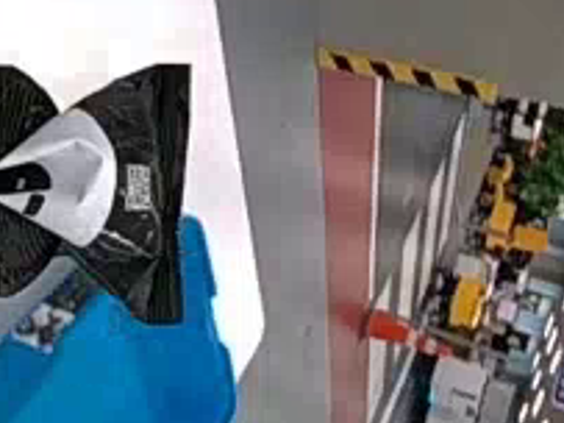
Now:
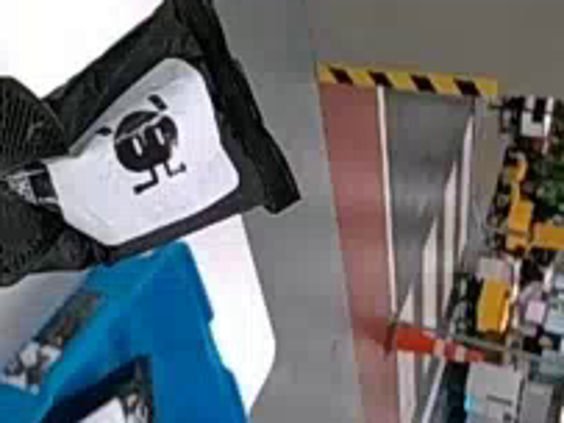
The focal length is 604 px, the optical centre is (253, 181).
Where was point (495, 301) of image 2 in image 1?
[469, 298]
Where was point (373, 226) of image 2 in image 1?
[359, 214]
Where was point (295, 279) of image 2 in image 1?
[278, 260]
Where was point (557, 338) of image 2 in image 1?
[525, 338]
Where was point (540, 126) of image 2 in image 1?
[530, 130]
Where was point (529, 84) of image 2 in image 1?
[527, 89]
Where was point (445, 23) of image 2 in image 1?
[452, 20]
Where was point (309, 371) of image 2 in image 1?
[283, 351]
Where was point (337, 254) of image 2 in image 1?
[321, 239]
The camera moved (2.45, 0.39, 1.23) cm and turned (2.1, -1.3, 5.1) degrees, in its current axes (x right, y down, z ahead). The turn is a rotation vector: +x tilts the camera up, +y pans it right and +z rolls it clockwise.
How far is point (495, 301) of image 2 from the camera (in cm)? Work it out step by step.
In image 1: (469, 298)
Lens distortion: small
Corrected for the turn = (469, 298) rotated by (-2.1, 1.3, -5.1) degrees = (497, 302)
Disparity in x = 497 - 495 = 2 px, too small to triangulate
Depth ≈ 810.3 cm
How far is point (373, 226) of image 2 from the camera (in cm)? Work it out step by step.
In image 1: (359, 214)
Lens distortion: small
Corrected for the turn = (359, 214) rotated by (-2.1, 1.3, -5.1) degrees = (377, 226)
Disparity in x = 377 - 373 = 4 px, too small to triangulate
Depth ≈ 413.5 cm
